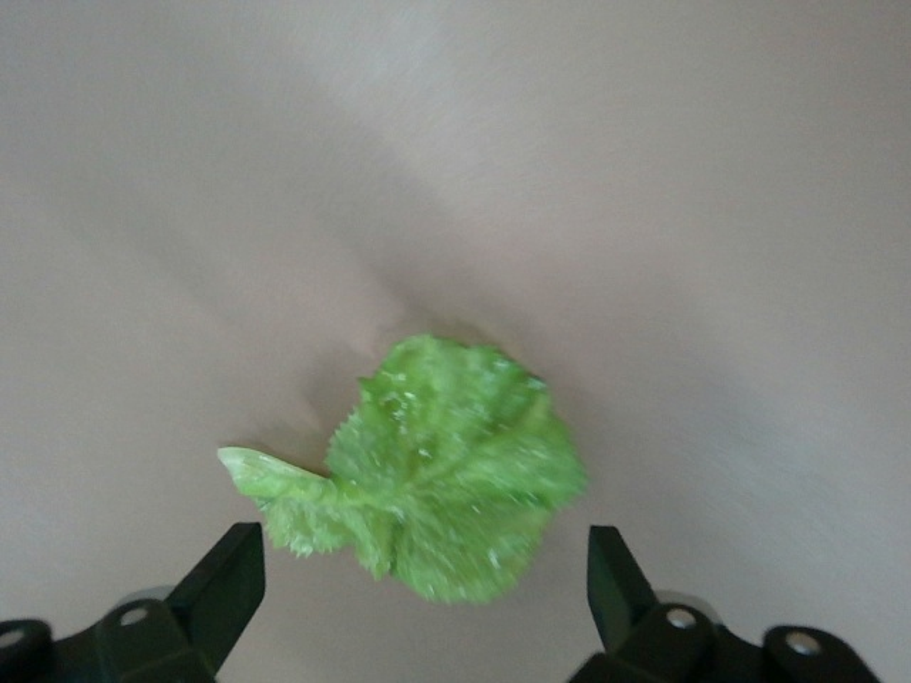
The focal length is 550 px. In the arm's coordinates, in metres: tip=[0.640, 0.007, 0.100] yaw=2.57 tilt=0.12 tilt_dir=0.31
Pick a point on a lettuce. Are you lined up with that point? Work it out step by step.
Lettuce: at (447, 463)
Where the gripper would land: (453, 444)
Gap right in the picture ≈ -0.003 m
Gap up in the picture ≈ -0.009 m
Picture right, in the arm's axes = (cos(yaw), sin(yaw)) = (cos(2.57), sin(2.57)) = (-0.841, 0.541)
Picture up, in the arm's axes = (-sin(yaw), cos(yaw)) = (-0.541, -0.841)
Move = gap right × picture right + gap up × picture up = -0.003 × (-0.841, 0.541) + (-0.009) × (-0.541, -0.841) = (0.007, 0.006) m
Target = tip + move = (0.640, 0.007) + (0.007, 0.006) = (0.647, 0.013) m
Distance to move = √(0.007² + 0.006²) = 0.009 m
Lined up (within 0.02 m)? 0.009 < 0.02, so yes
